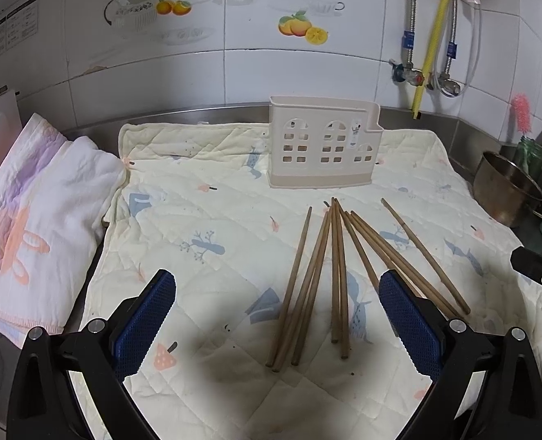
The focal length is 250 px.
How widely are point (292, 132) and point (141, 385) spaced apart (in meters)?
0.374

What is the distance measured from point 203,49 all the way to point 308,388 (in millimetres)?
517

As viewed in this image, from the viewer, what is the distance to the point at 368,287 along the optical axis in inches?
10.56

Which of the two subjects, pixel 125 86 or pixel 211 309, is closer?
pixel 211 309

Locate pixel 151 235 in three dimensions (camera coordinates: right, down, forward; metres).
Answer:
(-0.166, 0.024, 0.322)

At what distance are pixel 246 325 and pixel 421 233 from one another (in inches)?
11.27

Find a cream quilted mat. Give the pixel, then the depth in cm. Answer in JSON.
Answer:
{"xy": [209, 223], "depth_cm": 34.7}

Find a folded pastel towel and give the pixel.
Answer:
[25,231]

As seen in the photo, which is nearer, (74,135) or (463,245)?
(463,245)

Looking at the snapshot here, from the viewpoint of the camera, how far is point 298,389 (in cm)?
18.4

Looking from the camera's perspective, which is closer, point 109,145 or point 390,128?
point 109,145

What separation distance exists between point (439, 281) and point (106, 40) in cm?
67.0

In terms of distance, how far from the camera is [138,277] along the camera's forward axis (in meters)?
0.266

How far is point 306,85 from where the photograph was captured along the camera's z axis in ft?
1.481

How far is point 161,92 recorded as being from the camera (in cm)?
40.4

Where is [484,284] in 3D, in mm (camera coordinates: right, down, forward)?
(299, 99, 251)

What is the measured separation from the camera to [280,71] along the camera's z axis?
425 millimetres

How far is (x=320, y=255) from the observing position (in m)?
0.308

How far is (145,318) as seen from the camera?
0.080m

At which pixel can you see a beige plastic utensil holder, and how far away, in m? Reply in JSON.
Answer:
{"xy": [321, 147], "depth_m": 0.380}
